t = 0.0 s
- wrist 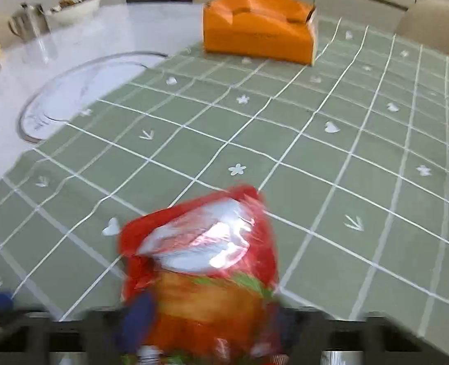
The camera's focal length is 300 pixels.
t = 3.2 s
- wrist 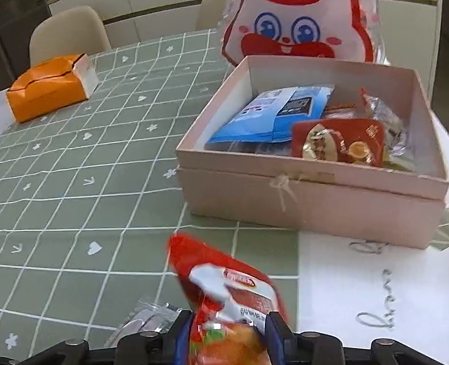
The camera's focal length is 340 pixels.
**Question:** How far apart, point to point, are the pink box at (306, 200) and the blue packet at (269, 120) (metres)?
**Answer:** 0.087 m.

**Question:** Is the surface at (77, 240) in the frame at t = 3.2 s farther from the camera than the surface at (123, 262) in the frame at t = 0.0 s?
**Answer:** Yes.

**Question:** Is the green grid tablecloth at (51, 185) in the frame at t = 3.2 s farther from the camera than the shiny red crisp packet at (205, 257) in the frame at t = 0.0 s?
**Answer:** Yes.

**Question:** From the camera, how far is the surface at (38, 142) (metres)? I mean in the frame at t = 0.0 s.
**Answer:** 0.313 m.

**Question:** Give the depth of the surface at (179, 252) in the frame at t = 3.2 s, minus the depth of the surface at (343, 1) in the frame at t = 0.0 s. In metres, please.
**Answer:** -0.895 m.

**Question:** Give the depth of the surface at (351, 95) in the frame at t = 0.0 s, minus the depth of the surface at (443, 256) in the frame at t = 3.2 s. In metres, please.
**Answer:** 0.122 m.

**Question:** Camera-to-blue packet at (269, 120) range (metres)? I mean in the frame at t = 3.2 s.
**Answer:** 0.292 m.

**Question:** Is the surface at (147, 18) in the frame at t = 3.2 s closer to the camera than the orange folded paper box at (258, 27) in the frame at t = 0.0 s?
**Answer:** No.

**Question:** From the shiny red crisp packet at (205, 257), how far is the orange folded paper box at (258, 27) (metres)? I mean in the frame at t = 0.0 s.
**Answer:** 0.345 m.

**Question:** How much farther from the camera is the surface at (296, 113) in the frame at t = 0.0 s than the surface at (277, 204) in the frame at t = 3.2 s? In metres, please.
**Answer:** 0.059 m.

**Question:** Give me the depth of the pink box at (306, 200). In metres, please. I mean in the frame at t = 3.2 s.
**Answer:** 0.240 m.

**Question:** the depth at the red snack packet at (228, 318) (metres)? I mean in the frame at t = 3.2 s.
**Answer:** 0.123 m.

